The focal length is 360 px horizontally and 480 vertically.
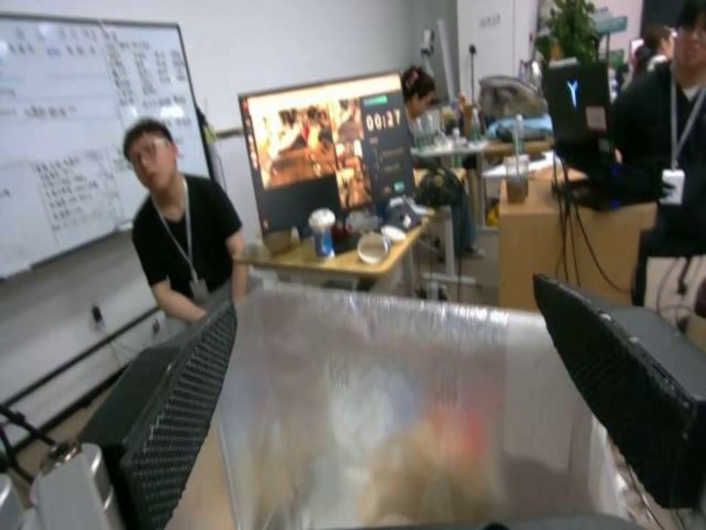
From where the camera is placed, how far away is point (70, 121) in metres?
1.941

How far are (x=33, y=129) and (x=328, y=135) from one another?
165.6cm

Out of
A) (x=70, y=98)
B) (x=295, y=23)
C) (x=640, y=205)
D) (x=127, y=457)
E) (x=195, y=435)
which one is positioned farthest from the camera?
(x=295, y=23)

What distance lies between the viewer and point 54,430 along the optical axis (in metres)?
2.046

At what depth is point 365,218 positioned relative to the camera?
4.499ft

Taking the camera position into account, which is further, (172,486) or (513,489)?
(513,489)

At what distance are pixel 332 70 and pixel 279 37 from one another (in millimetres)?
833

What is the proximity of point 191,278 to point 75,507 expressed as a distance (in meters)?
1.765

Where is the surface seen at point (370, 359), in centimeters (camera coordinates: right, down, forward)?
(1.6, 6.2, 33.2)

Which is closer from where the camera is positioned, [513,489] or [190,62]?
[513,489]

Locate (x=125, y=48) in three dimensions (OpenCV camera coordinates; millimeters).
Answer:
(-1440, -1054, 2213)

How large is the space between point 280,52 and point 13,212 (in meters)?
2.402

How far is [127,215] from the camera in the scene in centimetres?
219.9

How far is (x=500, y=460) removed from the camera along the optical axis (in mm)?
306

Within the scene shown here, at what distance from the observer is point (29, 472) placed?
1.799 meters

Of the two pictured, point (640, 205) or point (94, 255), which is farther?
point (94, 255)

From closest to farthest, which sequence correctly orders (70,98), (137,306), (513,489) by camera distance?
(513,489)
(70,98)
(137,306)

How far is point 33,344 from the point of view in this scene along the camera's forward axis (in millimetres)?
1977

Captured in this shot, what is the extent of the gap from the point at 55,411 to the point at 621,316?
2.770 meters

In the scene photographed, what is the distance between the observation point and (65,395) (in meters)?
2.116

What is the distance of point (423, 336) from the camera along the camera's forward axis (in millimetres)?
307

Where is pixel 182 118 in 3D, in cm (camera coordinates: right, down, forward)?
(-124.4, -83.4, 257.3)

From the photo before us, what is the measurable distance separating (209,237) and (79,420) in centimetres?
131.3
